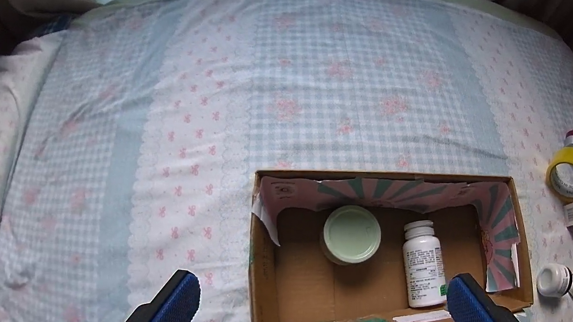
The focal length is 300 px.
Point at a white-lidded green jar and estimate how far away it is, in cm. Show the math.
Position in the image: (349, 240)
Edges: (320, 235), (380, 235)
Size in the image = 380 − 320 = 60 px
Actual size ≈ 7.0 cm
Distance from the camera = focal length × actual size / size in the image = 300 × 7.0 / 60 = 35.0 cm
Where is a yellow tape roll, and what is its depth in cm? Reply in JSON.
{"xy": [572, 155], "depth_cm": 36.9}
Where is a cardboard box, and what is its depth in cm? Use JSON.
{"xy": [307, 300], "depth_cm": 34.2}
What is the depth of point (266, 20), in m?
0.493
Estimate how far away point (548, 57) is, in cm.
54.8
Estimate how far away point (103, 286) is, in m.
0.317
